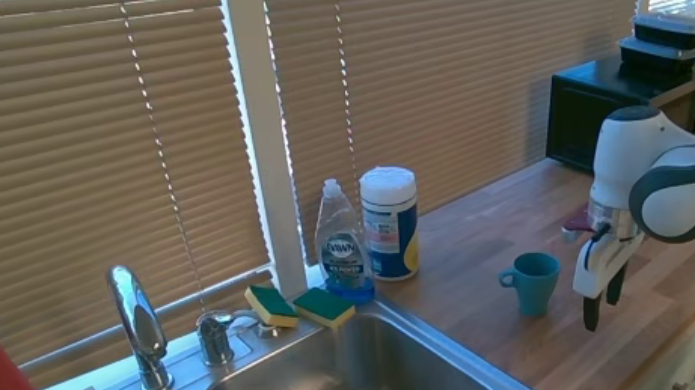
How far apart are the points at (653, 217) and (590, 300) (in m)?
0.228
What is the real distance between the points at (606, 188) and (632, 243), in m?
0.144
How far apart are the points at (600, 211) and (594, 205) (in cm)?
1.3
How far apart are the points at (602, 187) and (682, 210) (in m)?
0.157
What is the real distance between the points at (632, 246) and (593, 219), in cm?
11.3
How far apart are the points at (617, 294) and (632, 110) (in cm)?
32.9
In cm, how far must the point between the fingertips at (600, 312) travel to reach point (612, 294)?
4.3
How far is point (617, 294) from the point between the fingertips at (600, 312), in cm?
4.5
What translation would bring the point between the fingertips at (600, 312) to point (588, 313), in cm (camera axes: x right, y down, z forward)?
-3.2, -0.4, -5.1
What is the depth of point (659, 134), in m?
0.799
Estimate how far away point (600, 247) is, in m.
0.855
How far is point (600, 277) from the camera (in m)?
0.874
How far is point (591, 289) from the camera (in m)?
0.866
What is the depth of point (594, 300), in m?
0.922
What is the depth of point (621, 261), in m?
0.935
